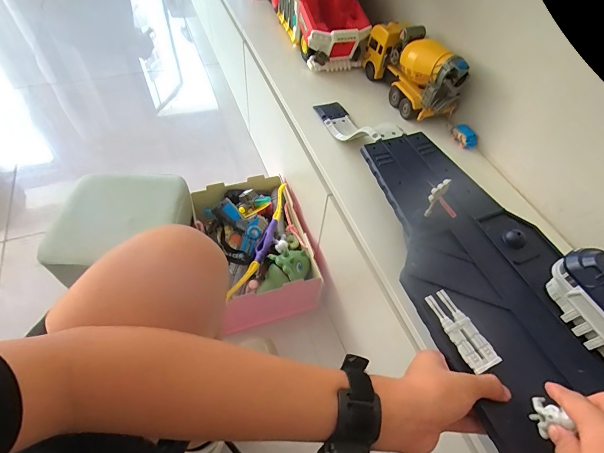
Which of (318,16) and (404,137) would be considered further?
(318,16)

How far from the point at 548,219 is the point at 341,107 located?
445 millimetres

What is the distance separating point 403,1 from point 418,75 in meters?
0.17

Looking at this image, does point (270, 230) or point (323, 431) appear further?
point (270, 230)

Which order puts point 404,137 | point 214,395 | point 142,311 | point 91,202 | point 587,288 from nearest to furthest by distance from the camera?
point 214,395, point 142,311, point 587,288, point 404,137, point 91,202

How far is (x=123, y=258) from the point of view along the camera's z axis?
0.31 metres

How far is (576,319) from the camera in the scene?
1.214ft

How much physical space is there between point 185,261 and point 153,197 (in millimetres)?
533

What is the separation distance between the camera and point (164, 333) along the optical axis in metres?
0.26

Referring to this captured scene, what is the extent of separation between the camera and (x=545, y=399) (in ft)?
1.02

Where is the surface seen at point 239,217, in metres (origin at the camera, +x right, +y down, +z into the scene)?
(-0.147, -0.022, 0.796)

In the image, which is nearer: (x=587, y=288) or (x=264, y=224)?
(x=587, y=288)

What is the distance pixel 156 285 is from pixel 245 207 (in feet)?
1.75

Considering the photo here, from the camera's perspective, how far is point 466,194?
0.49 metres

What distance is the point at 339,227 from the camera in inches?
36.03

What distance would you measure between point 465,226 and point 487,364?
0.18m

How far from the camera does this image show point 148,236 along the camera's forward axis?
0.32 meters

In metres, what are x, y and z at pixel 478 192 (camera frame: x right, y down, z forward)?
(0.258, -0.050, 0.493)

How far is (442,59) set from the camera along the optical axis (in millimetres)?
618

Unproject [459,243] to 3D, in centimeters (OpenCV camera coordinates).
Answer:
(20.3, 2.2, 43.4)

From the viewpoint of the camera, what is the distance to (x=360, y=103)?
2.803ft

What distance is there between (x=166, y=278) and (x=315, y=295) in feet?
1.61

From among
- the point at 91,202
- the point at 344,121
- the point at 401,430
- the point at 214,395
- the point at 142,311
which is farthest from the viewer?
the point at 91,202
